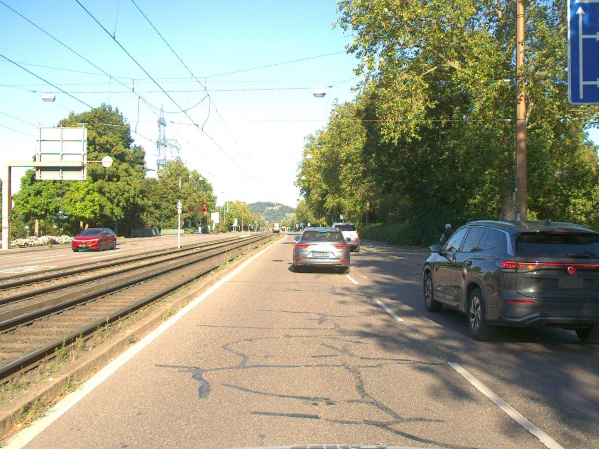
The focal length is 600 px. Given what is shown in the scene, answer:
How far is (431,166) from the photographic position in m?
42.4

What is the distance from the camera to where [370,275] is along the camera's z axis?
19.6 m

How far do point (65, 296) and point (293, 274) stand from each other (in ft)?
24.0

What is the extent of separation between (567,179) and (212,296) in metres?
25.3

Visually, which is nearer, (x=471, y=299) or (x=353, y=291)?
(x=471, y=299)

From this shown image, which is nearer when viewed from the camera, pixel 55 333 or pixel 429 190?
pixel 55 333

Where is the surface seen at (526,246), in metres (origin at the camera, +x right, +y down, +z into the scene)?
(2.77, 0.26, 7.34)

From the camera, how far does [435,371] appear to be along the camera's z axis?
21.4 ft

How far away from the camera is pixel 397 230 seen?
5059 centimetres

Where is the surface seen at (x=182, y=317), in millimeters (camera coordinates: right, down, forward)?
(-1954, 1470, 10110)

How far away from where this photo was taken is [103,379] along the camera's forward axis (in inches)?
236

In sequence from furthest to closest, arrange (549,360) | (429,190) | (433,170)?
(433,170)
(429,190)
(549,360)

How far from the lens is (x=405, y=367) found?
6643 millimetres

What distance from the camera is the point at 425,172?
130 feet

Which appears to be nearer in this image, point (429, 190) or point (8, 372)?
point (8, 372)

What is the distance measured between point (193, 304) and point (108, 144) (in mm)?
65757

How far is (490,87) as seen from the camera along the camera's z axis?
26379 millimetres

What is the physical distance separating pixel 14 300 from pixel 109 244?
30.4 m

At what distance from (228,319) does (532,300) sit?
4.87 meters

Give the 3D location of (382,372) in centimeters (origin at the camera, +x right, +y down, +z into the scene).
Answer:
(89, 152, 650)

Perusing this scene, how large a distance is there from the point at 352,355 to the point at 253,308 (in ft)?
14.5

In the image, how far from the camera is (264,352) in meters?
7.35

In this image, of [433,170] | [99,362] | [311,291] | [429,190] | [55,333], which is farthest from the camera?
[433,170]
